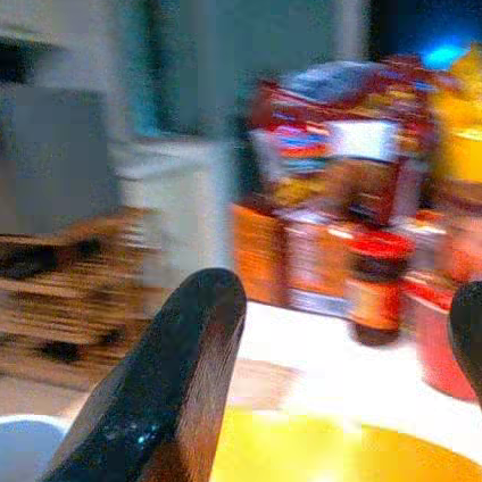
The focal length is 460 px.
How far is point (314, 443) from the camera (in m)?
0.239
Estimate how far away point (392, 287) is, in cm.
42.8
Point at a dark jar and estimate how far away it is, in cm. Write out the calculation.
Location: (381, 252)
Opposite edges: (371, 345), (384, 232)
Apparent span = √((384 - 371)² + (345 - 232)²) = 114 px
True span ≈ 11.0 cm
Distance from the camera = focal length · true span / apparent span = 460 · 11.0 / 114 = 44.4 cm
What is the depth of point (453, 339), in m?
0.103
